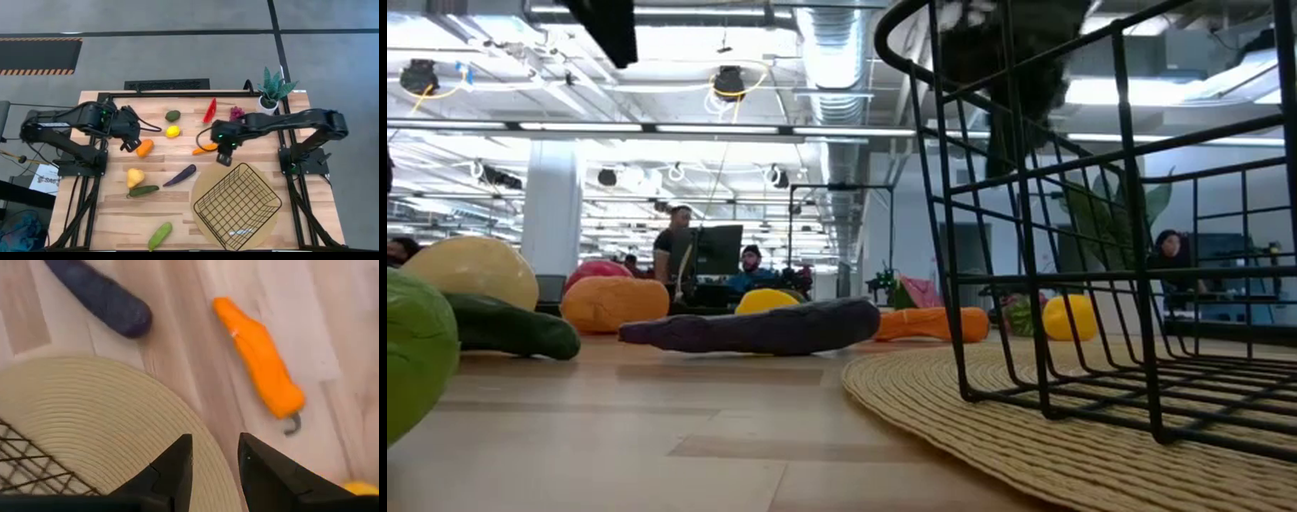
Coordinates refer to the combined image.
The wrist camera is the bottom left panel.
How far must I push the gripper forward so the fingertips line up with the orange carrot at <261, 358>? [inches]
4.6 inches
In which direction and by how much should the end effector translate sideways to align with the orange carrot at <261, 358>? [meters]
right: 0.048 meters
